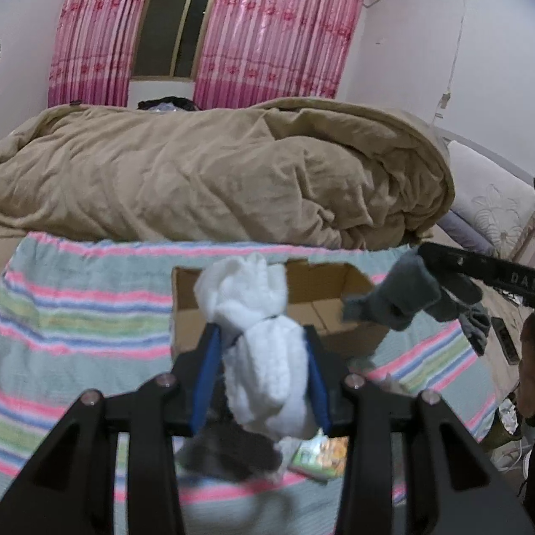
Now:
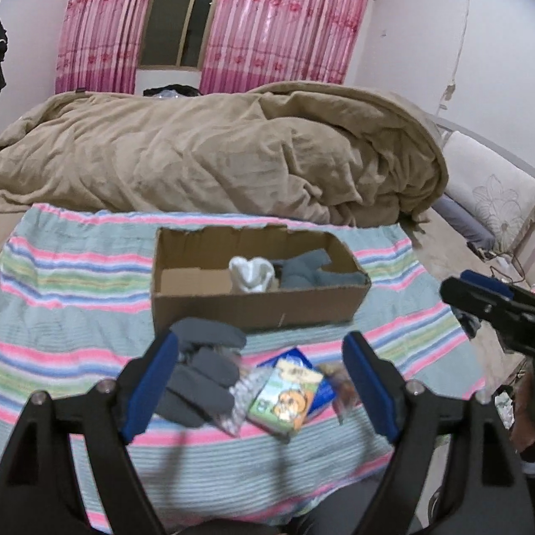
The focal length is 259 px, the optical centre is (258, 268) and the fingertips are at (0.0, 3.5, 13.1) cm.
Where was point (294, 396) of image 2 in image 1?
[334, 444]
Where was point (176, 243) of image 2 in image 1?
[193, 282]
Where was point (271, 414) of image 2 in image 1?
[315, 463]
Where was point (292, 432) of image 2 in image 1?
[334, 478]
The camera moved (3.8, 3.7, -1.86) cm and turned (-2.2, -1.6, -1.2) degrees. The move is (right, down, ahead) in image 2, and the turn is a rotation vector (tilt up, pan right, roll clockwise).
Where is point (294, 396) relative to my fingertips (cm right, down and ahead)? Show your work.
In image 1: (334, 444)
Lens distortion: too large to triangulate
Depth by eye ≈ 20.3 cm
Right of the camera ≈ 3.1 cm
Down from the camera ≈ 11.1 cm
From the fingertips = (right, down, depth) − fingertips = (3.1, 11.1, 20.3) − (0.0, 3.5, 13.1) = (3.1, 7.6, 7.2) cm
Would closing now pinch that exact spot? no
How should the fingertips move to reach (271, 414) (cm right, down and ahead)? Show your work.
In image 1: (315, 463)
Lens distortion: too large to triangulate
Depth by eye ≈ 19.1 cm
Right of the camera ≈ 1.2 cm
Down from the camera ≈ 12.2 cm
From the fingertips = (right, down, depth) − fingertips = (1.2, 12.2, 19.1) − (0.0, 3.5, 13.1) = (1.2, 8.7, 6.0) cm
Would closing now pinch that exact spot? no
